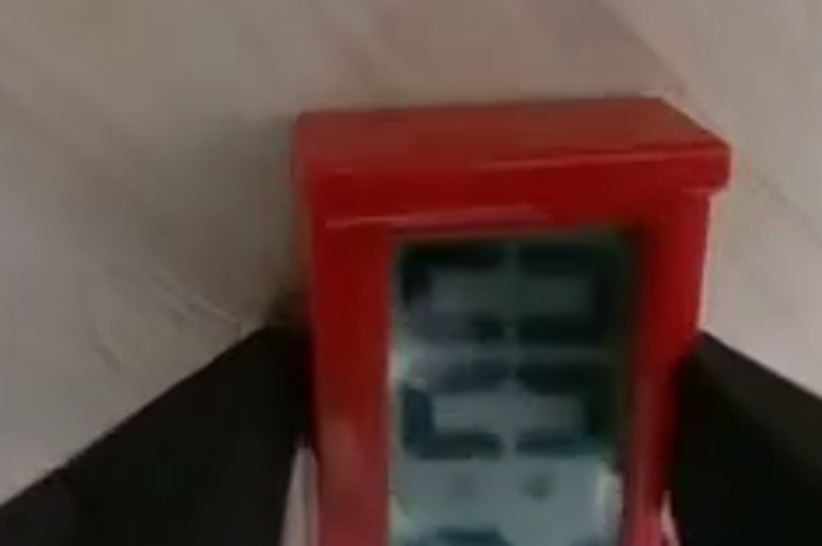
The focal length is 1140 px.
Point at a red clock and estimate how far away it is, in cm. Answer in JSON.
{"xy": [505, 218], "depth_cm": 9.0}
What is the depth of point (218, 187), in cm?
9.9
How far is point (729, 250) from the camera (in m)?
0.108
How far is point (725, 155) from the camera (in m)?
0.092
